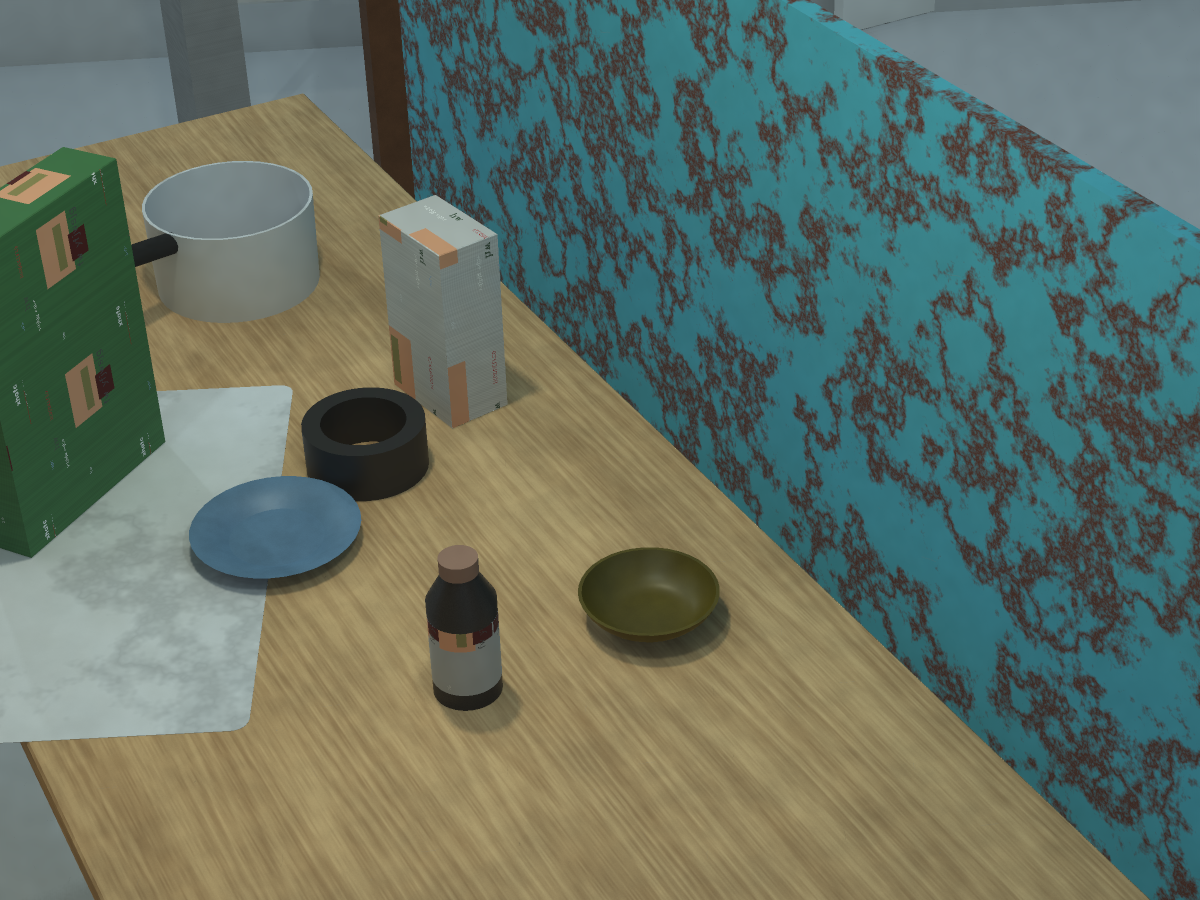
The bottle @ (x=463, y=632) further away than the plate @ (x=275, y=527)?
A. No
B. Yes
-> A
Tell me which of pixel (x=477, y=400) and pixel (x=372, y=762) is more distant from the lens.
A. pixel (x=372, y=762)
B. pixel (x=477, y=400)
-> B
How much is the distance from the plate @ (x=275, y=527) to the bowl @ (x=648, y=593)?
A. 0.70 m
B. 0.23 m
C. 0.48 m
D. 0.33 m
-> D
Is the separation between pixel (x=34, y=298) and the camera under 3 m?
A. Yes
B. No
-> A
